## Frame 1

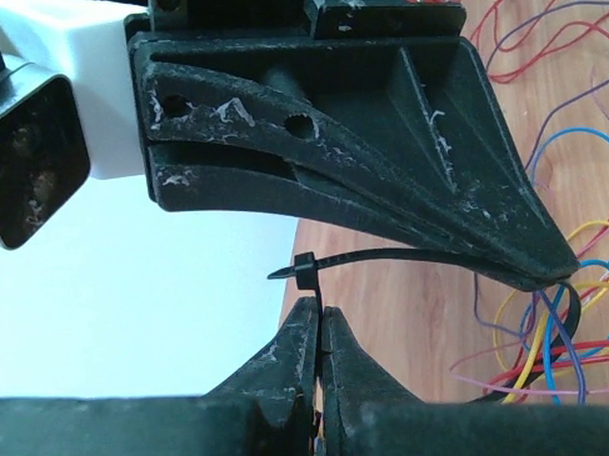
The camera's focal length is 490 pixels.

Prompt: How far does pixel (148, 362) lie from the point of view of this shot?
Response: about 60.7 centimeters

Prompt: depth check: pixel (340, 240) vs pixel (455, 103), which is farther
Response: pixel (340, 240)

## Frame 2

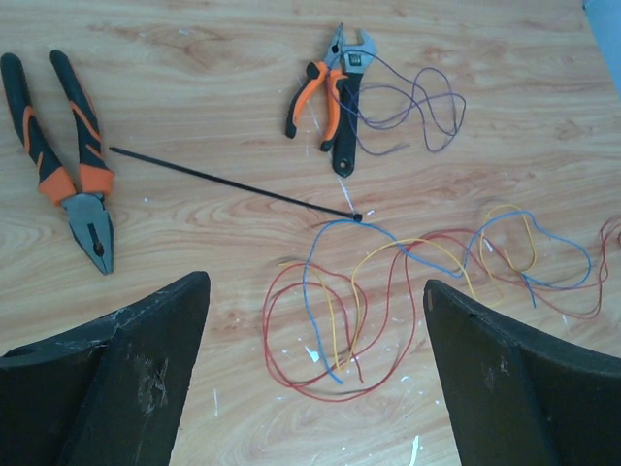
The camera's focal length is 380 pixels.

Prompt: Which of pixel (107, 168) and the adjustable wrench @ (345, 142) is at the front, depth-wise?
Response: pixel (107, 168)

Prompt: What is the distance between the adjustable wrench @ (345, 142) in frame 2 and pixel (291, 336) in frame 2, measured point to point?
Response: about 21.0 centimeters

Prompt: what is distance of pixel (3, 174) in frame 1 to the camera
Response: about 13.1 centimeters

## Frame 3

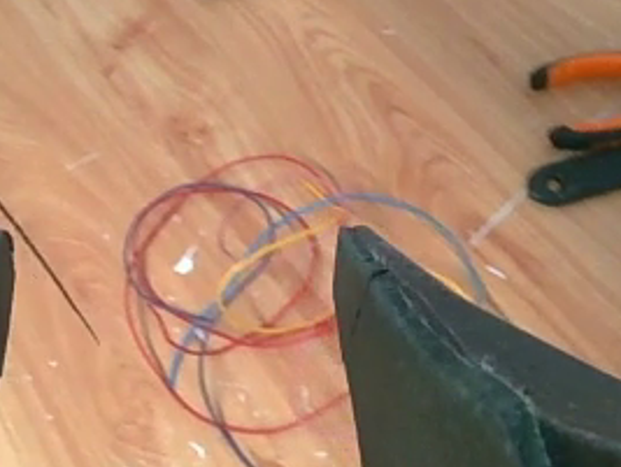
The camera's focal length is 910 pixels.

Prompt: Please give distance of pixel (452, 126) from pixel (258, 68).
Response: about 11.9 centimeters

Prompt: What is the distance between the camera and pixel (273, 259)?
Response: about 48.9 centimeters

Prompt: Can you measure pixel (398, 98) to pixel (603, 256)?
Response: about 13.9 centimeters

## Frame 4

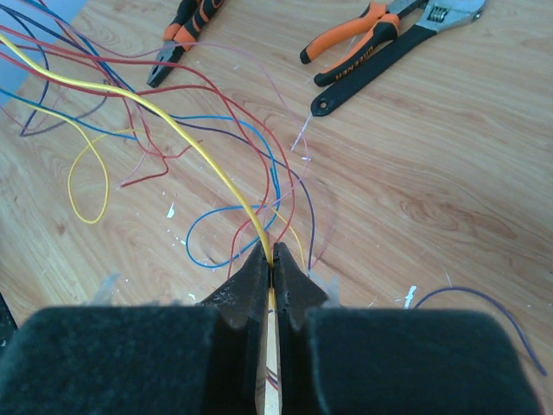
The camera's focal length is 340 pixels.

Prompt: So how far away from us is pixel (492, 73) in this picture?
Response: about 28.7 centimeters

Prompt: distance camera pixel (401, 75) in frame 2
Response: about 47.4 centimeters

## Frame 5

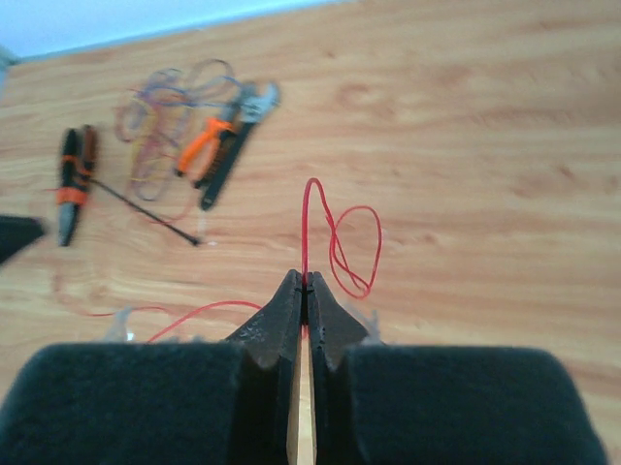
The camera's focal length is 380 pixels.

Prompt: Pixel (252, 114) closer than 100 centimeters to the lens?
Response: yep

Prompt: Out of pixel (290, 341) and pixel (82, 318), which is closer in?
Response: pixel (290, 341)

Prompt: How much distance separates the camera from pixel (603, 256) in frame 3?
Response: about 48.3 centimeters

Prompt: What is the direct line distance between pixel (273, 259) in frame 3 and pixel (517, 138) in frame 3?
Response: about 15.1 centimeters

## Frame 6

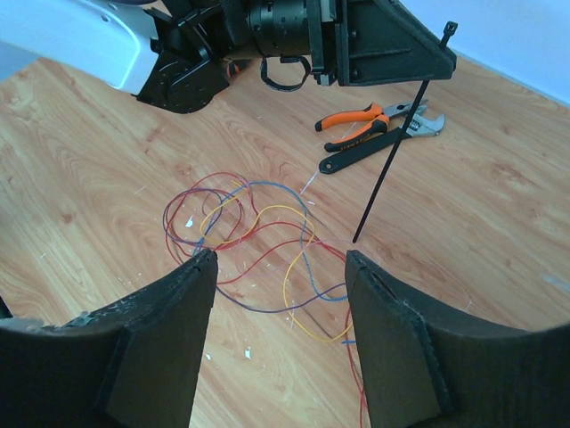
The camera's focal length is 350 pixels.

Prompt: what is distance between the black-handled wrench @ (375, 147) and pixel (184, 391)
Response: about 42.2 centimeters

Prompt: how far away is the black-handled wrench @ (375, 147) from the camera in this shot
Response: about 46.9 centimeters

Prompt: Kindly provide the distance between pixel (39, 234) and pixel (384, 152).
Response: about 48.0 centimeters

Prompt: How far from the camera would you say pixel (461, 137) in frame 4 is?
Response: about 27.9 centimeters

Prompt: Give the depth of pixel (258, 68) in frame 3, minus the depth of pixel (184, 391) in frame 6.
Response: 44.3 centimeters

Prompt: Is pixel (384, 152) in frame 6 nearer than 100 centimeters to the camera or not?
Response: yep

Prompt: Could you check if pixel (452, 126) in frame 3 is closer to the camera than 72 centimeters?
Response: yep

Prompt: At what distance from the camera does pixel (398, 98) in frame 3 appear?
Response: about 53.2 centimeters

